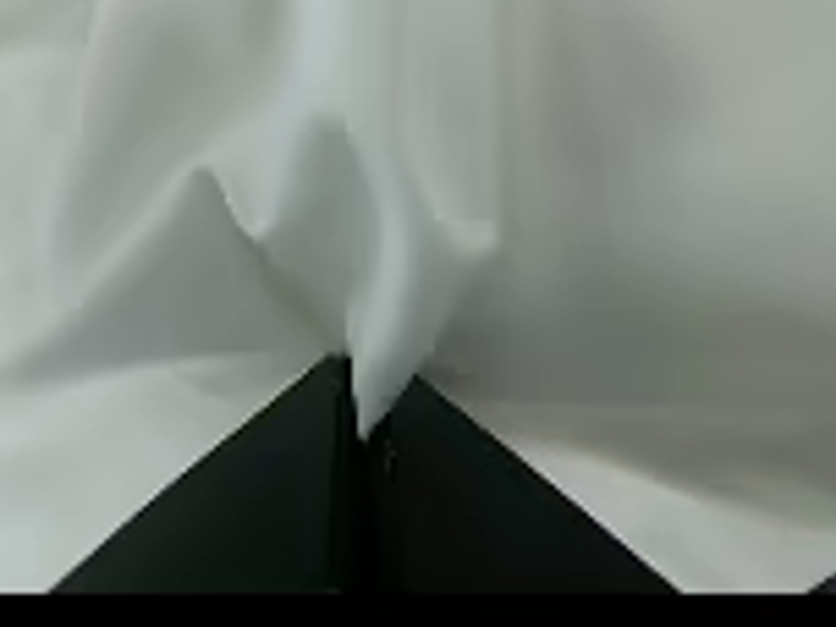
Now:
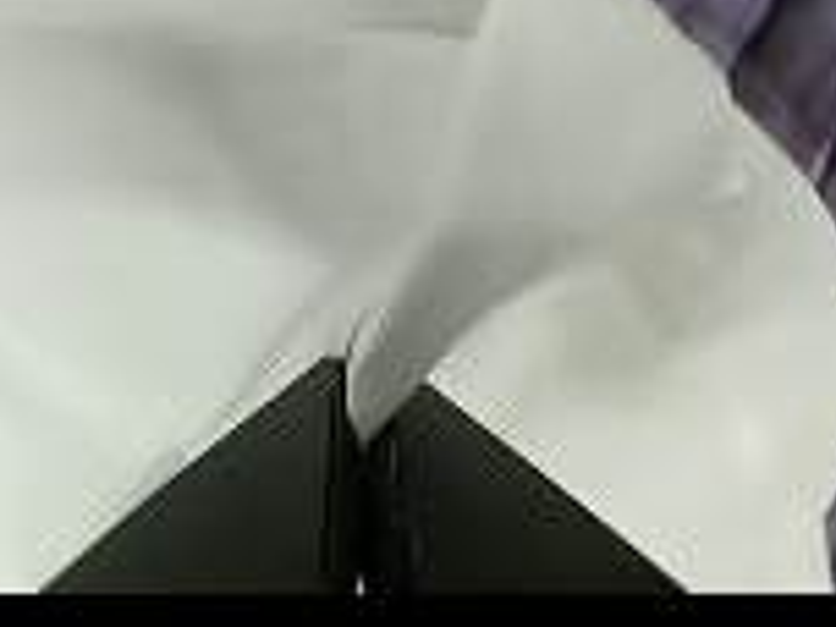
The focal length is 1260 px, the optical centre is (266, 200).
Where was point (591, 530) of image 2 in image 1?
on the gripper
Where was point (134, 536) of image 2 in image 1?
on the gripper
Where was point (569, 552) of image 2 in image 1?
on the gripper
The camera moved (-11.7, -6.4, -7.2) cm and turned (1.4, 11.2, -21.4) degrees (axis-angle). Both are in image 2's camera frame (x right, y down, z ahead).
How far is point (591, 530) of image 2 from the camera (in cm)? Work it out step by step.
Same point in image 1: it moves with the camera, so can't triangulate
Depth by eye ≈ 11.5 cm
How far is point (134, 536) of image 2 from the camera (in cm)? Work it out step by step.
Same point in image 1: it moves with the camera, so can't triangulate
Depth by eye ≈ 11.2 cm
